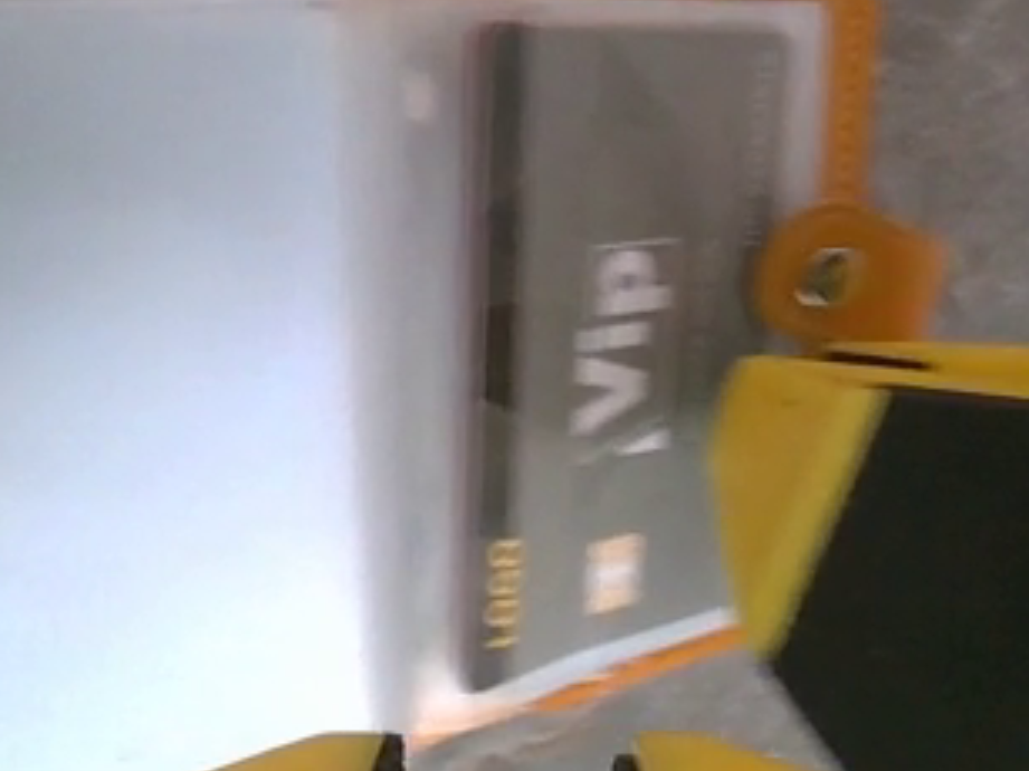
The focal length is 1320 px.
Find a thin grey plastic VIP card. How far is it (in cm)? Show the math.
Location: (628, 142)
Opposite edges: (619, 641), (631, 28)
Apparent size = sqrt((631 - 619)^2 + (641 - 28)^2) = 613 px
Physical size: about 8.6 cm
Distance = focal length * physical size / apparent size = 1320 * 8.6 / 613 = 18.5 cm
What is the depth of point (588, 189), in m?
0.167
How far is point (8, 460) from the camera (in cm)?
13.3
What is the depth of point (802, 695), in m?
0.148
